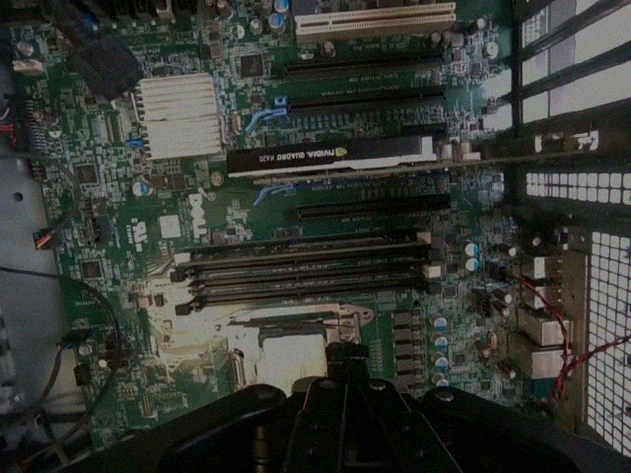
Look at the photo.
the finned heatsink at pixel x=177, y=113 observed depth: 21.7 centimeters.
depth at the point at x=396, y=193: 23.4 centimeters.
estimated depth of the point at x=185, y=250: 24.0 centimeters.
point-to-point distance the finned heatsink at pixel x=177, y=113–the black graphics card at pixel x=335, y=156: 10.8 centimeters.
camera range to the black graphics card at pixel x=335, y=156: 16.1 centimeters.
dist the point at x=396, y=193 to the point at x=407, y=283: 5.5 centimeters.
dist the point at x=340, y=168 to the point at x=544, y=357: 16.5 centimeters.
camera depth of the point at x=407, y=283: 23.8 centimeters.
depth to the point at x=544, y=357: 22.0 centimeters.
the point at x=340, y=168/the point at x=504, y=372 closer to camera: The point at x=340, y=168.
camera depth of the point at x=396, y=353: 24.4 centimeters.
